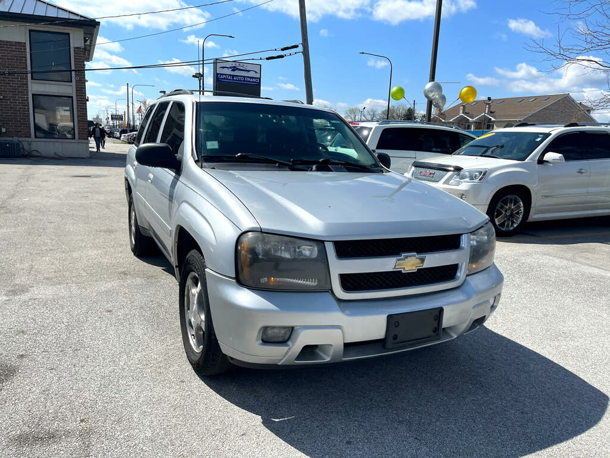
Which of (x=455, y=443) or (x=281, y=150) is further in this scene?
(x=281, y=150)

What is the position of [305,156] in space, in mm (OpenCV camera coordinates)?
(2, -561, 3707)

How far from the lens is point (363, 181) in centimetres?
331

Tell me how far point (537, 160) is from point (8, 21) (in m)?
21.5

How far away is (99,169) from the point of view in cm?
1677

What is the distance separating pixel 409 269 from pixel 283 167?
1328mm

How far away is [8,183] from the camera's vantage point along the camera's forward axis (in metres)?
11.5

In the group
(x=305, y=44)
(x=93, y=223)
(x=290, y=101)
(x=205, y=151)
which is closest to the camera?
(x=205, y=151)

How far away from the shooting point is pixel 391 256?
2502 millimetres

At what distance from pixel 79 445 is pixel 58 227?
214 inches

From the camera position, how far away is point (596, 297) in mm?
4848

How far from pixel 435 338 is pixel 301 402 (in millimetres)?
838

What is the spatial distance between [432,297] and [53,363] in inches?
93.6

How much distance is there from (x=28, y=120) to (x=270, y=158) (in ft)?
69.5

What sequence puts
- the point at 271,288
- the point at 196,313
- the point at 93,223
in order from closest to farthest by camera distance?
the point at 271,288, the point at 196,313, the point at 93,223

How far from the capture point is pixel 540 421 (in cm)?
263

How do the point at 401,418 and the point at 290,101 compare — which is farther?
the point at 290,101

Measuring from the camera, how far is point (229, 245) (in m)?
2.39

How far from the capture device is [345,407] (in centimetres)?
269

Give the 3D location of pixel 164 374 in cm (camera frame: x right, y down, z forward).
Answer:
(-87, 90, 297)

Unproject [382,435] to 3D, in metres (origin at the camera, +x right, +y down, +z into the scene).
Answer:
(0.39, 1.05, 2.44)

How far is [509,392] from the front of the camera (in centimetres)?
294
